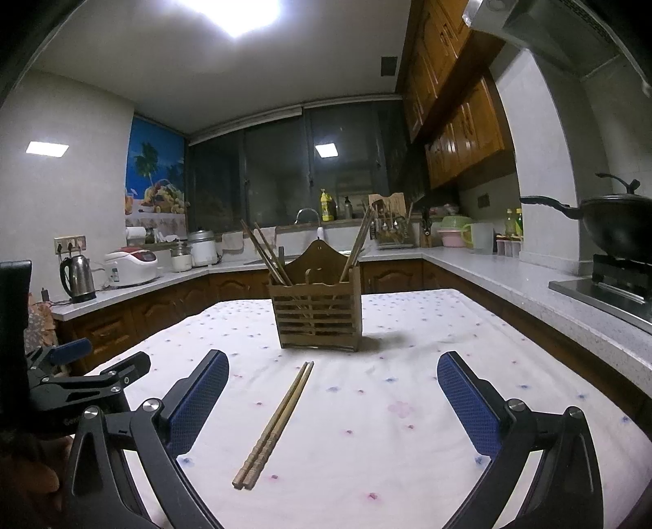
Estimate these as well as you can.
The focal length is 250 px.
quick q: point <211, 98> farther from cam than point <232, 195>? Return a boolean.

False

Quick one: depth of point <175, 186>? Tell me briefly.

The depth of point <175, 186> is 207 cm.

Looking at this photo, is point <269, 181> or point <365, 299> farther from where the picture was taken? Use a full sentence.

Of point <269, 181> and point <365, 299>, the more distant from the viewpoint is point <269, 181>.

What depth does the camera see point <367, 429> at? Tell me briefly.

The depth at point <367, 429> is 22 cm.

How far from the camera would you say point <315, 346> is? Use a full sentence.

From where the picture was taken, point <315, 346> is about 43 cm away.

